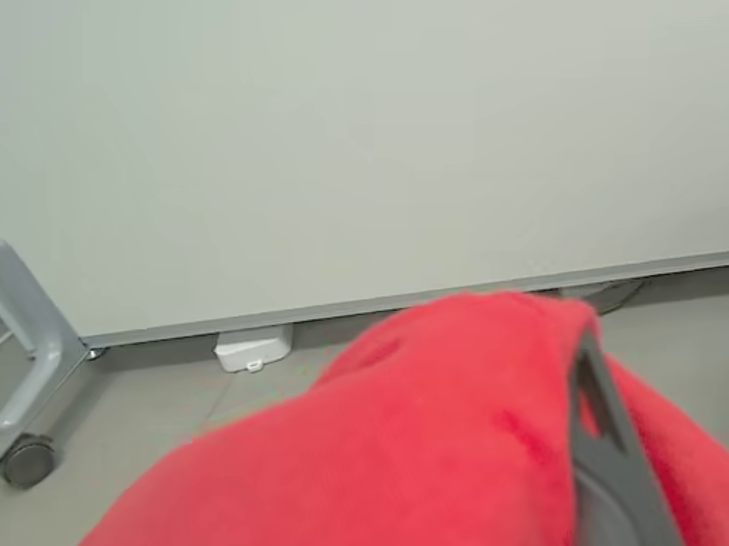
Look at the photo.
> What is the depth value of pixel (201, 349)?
Close to 1.061 metres.
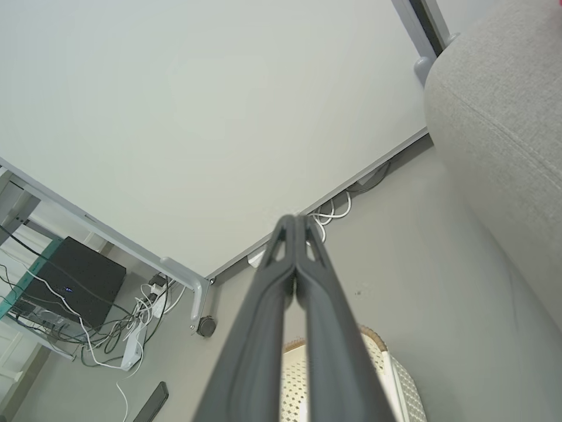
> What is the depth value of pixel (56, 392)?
Close to 1.615 metres.
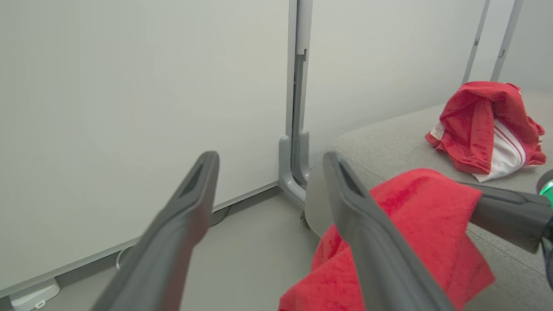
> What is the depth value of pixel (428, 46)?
Close to 1.070 metres.
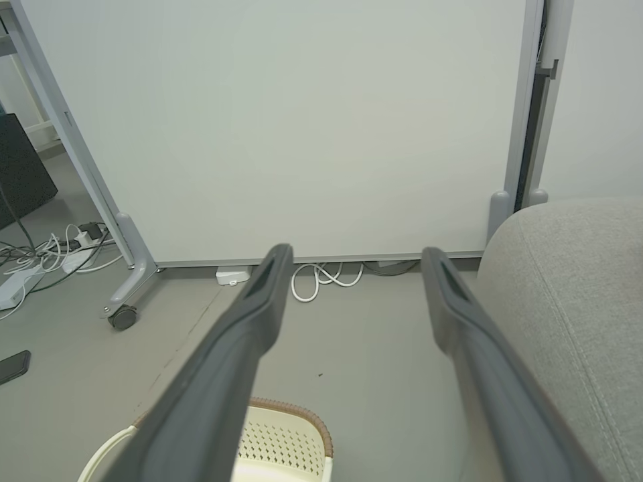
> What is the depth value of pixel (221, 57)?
Close to 0.640 metres.
